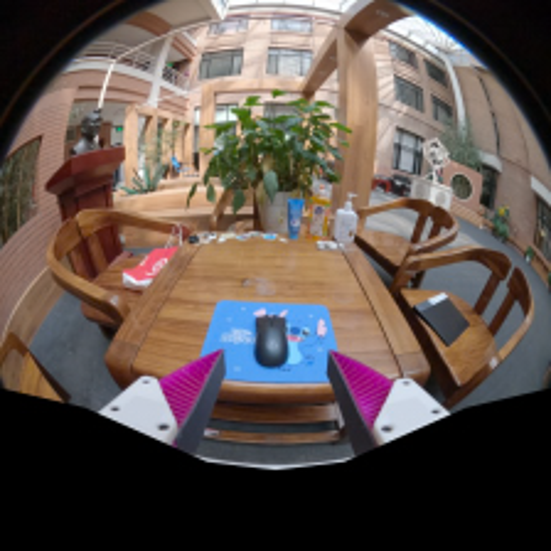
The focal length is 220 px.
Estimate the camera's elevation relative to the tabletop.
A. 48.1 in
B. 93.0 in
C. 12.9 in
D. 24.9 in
C. 12.9 in

